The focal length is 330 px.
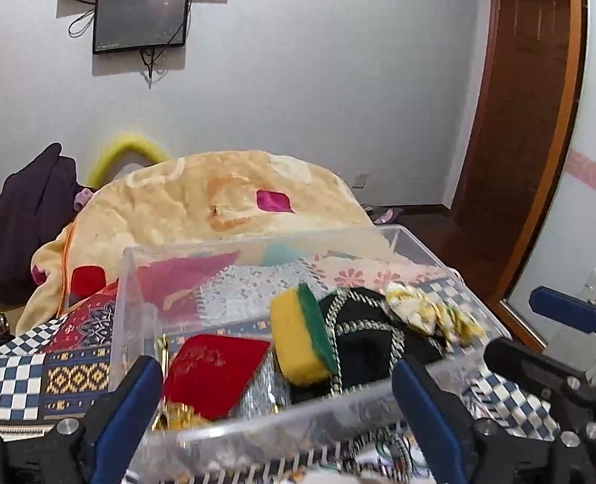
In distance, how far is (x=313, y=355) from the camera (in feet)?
0.582

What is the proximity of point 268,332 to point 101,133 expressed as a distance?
4.566 ft

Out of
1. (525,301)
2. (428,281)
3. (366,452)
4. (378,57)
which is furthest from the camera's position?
(378,57)

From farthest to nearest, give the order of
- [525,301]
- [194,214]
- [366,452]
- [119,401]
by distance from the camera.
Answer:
[525,301]
[194,214]
[366,452]
[119,401]

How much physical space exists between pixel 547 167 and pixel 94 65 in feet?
6.318

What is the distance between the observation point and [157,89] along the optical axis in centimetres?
123.4

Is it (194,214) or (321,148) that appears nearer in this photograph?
(194,214)

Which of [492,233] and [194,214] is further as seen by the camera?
[492,233]

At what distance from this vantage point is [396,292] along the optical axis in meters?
0.218

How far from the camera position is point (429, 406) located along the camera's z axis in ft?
0.254

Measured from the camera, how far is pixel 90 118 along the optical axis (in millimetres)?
1151

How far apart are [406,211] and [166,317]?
221.2 centimetres

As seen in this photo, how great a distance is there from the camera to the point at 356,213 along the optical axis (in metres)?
0.834

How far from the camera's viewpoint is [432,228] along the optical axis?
7.206 feet

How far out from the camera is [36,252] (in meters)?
0.507

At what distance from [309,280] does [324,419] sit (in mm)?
159

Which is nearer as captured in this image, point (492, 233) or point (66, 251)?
point (66, 251)

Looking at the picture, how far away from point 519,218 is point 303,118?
1.448 meters

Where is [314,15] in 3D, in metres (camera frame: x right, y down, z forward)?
(0.096, -1.126, 1.321)

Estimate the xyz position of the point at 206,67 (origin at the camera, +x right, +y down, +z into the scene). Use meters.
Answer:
(-0.396, -0.796, 1.273)

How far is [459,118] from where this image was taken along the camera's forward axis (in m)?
2.026

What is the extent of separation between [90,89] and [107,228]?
94.7 centimetres

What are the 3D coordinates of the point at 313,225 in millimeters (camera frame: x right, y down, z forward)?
(32, -36, 694)
